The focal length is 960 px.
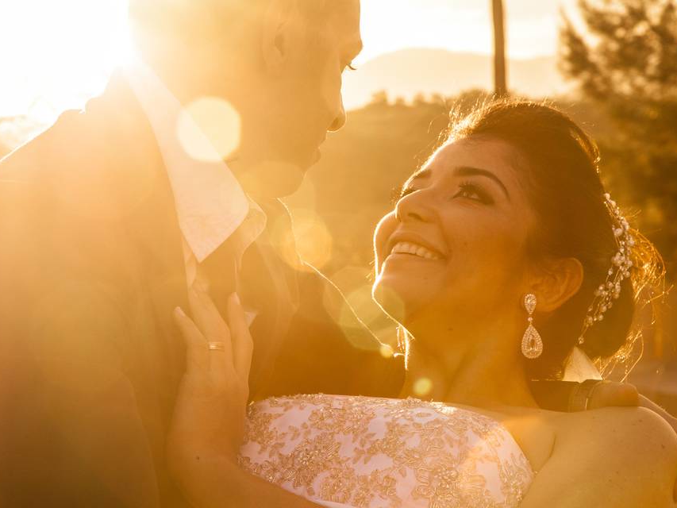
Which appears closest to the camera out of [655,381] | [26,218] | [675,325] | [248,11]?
[26,218]

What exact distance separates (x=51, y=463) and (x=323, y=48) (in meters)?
1.63

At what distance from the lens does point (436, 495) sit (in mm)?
3129

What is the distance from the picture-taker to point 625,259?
414cm

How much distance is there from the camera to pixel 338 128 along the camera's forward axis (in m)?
3.69

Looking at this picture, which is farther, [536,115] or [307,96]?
[536,115]

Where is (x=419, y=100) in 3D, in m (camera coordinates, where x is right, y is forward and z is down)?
(3.58, 42.59, -6.79)

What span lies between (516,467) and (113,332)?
146 centimetres

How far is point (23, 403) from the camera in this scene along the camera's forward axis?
7.87 feet

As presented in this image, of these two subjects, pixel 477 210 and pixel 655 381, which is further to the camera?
pixel 655 381

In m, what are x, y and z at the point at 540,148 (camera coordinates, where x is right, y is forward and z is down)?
(0.84, 4.02, -0.44)

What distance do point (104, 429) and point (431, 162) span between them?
2070 millimetres

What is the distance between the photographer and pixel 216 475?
2877 millimetres

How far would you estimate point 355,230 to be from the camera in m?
23.0

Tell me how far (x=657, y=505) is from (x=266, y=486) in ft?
4.23

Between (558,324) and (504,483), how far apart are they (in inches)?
44.7

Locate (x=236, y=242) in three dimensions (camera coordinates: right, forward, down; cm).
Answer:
(-33, 306, -4)

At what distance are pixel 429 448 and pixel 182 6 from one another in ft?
5.38

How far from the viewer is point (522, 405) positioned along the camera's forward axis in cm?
382

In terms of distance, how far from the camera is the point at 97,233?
2.64 m

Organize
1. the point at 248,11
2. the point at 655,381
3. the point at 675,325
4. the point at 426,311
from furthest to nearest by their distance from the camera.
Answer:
the point at 675,325, the point at 655,381, the point at 426,311, the point at 248,11

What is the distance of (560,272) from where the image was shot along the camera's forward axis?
4018 millimetres

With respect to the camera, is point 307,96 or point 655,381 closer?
point 307,96
